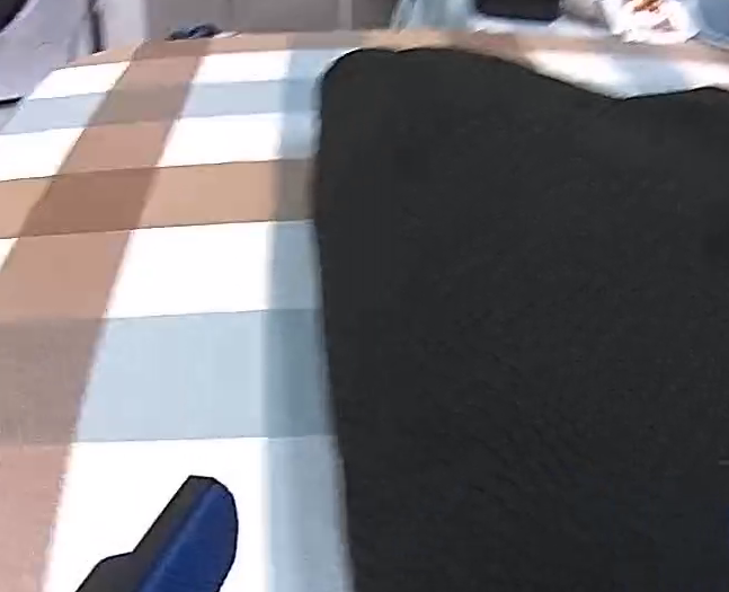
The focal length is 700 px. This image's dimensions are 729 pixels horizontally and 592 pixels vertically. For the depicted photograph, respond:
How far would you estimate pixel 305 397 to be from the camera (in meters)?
0.260

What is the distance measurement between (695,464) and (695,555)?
3.8 centimetres

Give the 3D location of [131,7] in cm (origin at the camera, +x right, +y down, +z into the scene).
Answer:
(-68.6, -80.0, 175.3)

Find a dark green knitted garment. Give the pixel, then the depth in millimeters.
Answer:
(615,400), 236 millimeters

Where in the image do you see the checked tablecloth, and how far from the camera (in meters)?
[87,288], 0.316 meters

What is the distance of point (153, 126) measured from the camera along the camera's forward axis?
0.466 metres

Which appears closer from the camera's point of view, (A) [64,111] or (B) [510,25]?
(A) [64,111]

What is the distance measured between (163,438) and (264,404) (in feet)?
0.133

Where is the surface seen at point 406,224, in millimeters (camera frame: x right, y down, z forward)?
(20, -34, 326)

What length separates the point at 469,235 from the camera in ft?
1.039

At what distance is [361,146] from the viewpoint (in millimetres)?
392

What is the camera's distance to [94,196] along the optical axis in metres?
0.386

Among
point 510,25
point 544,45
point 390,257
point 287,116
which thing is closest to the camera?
point 390,257

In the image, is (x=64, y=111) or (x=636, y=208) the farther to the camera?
(x=64, y=111)

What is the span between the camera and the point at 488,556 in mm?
188

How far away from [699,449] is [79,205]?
34.5 cm

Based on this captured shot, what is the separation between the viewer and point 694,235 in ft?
1.032

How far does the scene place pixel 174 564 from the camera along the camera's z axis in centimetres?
9.3

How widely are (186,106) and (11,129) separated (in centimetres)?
14.4
